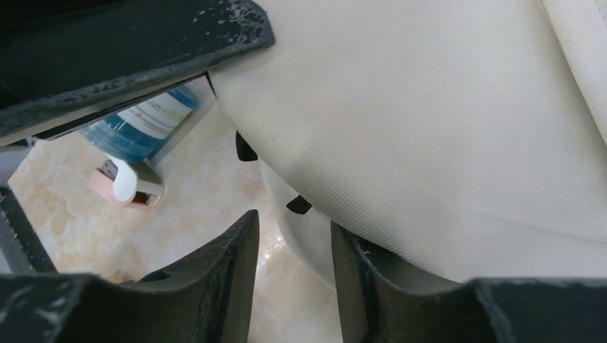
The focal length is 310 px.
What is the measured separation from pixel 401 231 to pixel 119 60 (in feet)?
0.309

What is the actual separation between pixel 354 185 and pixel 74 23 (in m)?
0.085

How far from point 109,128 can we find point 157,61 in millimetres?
174

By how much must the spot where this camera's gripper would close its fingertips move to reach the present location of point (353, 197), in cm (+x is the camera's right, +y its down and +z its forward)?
(2.0, -1.3, -4.9)

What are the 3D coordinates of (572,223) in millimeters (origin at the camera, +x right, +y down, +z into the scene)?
(107, 20, 122)

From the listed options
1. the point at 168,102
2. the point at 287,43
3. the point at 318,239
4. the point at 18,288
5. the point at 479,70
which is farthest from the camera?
the point at 168,102

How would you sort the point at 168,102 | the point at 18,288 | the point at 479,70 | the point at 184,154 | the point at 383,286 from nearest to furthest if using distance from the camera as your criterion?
the point at 18,288 → the point at 383,286 → the point at 479,70 → the point at 168,102 → the point at 184,154

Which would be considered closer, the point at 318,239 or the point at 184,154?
the point at 318,239

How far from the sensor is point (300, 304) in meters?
0.193

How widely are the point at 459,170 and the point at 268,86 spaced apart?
0.081 m

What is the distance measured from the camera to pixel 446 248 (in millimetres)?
111

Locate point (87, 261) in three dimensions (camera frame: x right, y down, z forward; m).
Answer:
(-0.188, 0.077, 0.266)

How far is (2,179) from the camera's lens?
0.371 m

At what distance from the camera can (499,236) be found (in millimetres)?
119

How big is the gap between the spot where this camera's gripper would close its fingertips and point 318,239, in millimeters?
49

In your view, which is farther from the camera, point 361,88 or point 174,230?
point 174,230

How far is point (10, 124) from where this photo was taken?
0.061m

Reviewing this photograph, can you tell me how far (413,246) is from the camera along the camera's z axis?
10.3 cm

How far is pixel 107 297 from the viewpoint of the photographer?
1.38 inches

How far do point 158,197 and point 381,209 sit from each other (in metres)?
0.211

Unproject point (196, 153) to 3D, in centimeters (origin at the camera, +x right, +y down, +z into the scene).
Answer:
(-8.8, -1.6, 25.4)

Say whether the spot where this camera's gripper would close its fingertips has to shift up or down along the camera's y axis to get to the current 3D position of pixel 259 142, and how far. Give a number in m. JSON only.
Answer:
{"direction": "up", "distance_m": 0.031}

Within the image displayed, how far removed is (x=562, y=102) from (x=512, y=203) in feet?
0.183

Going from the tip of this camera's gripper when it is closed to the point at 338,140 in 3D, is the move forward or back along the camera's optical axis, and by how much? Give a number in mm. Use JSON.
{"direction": "back", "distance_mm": 45}

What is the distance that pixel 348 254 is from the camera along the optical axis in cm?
9.7

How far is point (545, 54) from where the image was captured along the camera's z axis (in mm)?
144
